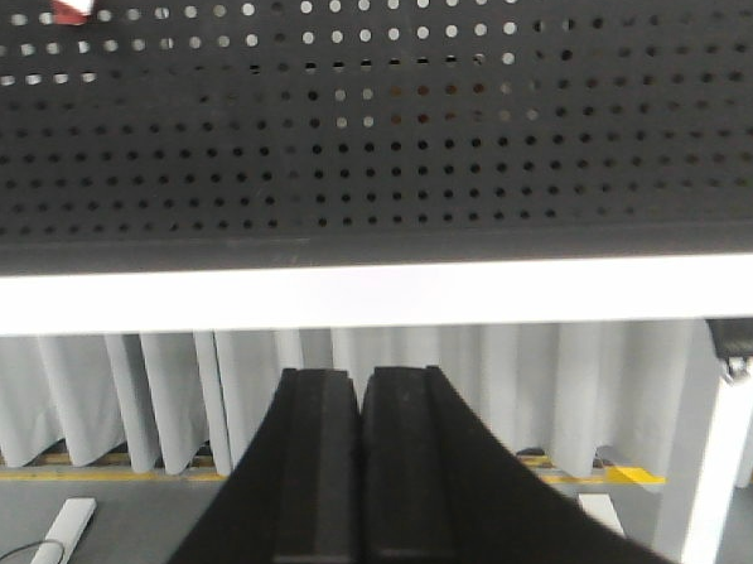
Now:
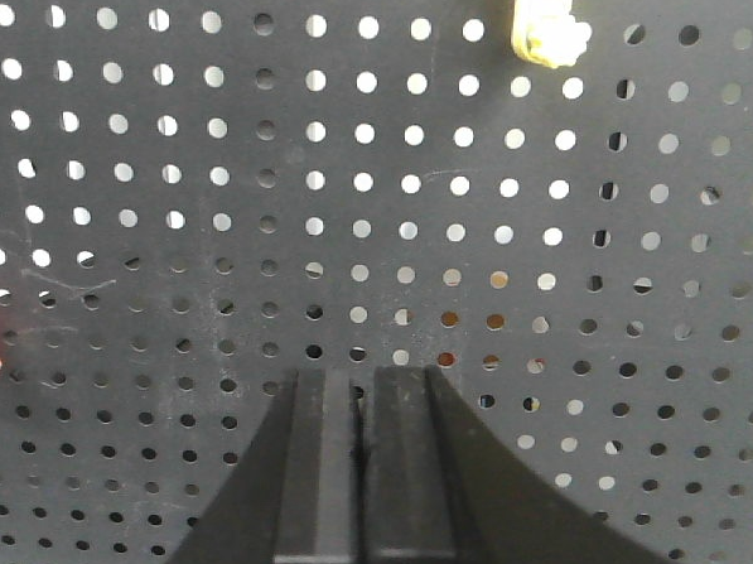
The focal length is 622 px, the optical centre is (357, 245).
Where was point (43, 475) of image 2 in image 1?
[128, 96]
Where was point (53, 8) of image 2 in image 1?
out of view
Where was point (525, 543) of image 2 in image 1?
on the gripper
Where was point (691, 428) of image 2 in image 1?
[562, 10]
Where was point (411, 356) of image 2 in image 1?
out of view
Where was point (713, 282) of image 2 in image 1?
out of view
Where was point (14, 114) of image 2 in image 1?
out of view
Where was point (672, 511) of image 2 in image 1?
[555, 80]
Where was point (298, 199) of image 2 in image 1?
out of view
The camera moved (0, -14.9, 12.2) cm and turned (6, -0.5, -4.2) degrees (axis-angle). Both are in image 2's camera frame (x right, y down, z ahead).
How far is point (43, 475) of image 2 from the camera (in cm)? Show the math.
Same point in image 1: (128, 96)
Lens distortion: small
With the camera's turn undone = (128, 96) rotated by (-6, 0.5, 4.2) degrees = (148, 148)
Disparity in y = 148 − 475 = -327 px
Pixels from centre = 148 − 245 = -97 px
Depth = (focal length × move down − pixels from centre × move ahead) / disparity = (622 × (-14.9) − (-97) × 12.2) / (-327) = (-9267.8 − (-1183.4)) / (-327) = -8084.4 / (-327) = 24.7 cm
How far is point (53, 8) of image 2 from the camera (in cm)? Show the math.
Same point in image 1: out of view, so can't triangulate
Depth by eye ≈ 19.3 cm
